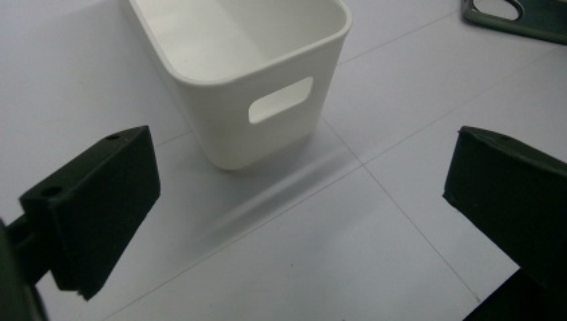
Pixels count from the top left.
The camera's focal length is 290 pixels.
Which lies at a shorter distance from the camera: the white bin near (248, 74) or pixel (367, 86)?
white bin near (248, 74)

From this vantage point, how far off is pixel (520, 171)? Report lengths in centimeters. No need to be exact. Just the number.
6

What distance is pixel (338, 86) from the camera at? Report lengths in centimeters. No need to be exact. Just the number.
25

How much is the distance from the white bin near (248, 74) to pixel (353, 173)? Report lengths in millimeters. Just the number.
116

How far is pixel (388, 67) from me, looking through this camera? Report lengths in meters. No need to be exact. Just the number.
0.26

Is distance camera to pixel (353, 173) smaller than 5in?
No.

